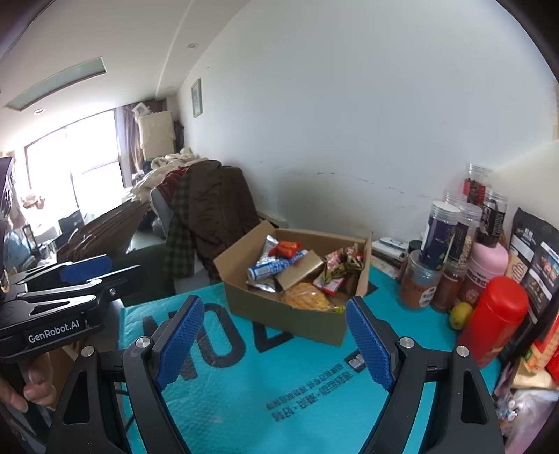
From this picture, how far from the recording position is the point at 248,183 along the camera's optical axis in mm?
1304

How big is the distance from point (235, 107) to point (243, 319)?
1.245 metres

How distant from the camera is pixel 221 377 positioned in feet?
0.937

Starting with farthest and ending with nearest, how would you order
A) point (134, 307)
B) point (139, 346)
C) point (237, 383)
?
1. point (134, 307)
2. point (237, 383)
3. point (139, 346)

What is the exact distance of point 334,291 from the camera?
1.297ft

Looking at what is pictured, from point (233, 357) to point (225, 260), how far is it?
0.595 ft

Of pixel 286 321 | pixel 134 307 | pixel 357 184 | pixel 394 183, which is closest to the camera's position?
pixel 286 321

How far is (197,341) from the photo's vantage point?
353 millimetres

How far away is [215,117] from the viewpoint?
1.459 m

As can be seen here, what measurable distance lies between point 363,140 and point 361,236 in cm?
32.2

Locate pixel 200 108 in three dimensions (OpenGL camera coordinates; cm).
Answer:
(-70.4, 122.3, -166.1)

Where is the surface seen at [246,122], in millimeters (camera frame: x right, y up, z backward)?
(-167, 669, -1104)

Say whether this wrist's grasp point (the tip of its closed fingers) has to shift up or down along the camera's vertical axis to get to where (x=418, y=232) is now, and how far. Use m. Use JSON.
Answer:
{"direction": "up", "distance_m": 0.055}

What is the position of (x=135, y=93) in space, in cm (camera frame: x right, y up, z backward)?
(-191.4, 197.9, -195.6)

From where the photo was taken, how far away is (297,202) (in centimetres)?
95.0

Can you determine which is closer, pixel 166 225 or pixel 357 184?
pixel 357 184

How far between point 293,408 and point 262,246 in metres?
0.356

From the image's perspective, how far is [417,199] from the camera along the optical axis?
491 mm

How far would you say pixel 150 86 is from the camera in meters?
1.908

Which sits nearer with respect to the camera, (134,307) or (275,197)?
(134,307)

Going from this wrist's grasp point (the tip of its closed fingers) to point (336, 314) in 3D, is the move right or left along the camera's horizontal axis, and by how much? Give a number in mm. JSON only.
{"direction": "right", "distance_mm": 89}

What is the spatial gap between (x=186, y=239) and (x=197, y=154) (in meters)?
1.637

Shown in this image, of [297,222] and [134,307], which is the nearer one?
[134,307]

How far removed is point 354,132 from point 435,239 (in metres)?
0.449

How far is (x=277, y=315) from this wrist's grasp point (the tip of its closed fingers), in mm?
237

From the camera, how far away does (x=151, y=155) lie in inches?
97.86

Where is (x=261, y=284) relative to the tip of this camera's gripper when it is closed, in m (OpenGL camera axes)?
(-0.032, -0.064, -0.337)
